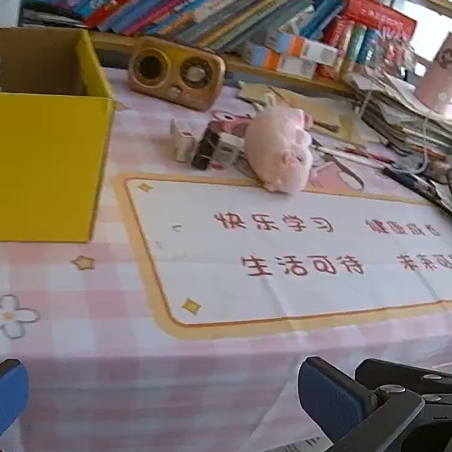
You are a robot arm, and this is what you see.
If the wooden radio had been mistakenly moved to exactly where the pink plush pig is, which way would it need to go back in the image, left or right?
left

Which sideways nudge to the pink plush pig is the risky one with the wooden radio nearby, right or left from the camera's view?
left

